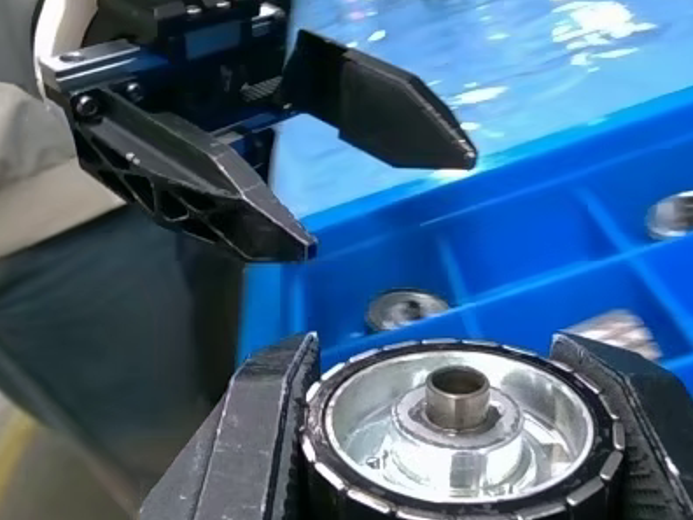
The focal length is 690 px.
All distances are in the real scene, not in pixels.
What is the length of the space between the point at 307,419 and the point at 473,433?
19 mm

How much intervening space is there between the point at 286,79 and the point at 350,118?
2.3cm

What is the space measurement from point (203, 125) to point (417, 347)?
134 millimetres

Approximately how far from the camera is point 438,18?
651mm

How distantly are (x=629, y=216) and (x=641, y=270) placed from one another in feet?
0.17

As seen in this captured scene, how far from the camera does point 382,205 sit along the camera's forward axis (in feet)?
0.85

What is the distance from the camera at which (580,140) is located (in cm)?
25.2

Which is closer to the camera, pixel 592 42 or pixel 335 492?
pixel 335 492

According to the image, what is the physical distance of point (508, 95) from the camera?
1.502 ft

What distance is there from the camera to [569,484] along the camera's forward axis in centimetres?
6.7

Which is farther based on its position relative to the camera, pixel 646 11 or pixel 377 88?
pixel 646 11

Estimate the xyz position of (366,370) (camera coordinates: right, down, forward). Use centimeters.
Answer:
(0.2, 1.4, 8.6)

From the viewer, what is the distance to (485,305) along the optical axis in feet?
0.73

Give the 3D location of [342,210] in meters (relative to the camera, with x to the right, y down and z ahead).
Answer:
(-0.002, -0.018, 0.267)

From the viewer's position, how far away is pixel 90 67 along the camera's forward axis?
0.563 feet

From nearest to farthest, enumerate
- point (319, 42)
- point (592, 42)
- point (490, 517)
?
point (490, 517) → point (319, 42) → point (592, 42)

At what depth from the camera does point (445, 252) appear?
0.26 metres

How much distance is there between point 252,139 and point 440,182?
76 millimetres

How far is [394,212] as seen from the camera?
0.856ft

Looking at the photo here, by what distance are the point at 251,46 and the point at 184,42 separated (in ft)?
0.07

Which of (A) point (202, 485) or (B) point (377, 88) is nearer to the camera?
(A) point (202, 485)

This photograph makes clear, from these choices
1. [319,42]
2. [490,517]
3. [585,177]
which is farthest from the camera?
[585,177]

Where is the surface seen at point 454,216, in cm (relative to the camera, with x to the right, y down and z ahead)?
(4.1, -1.6, 26.2)
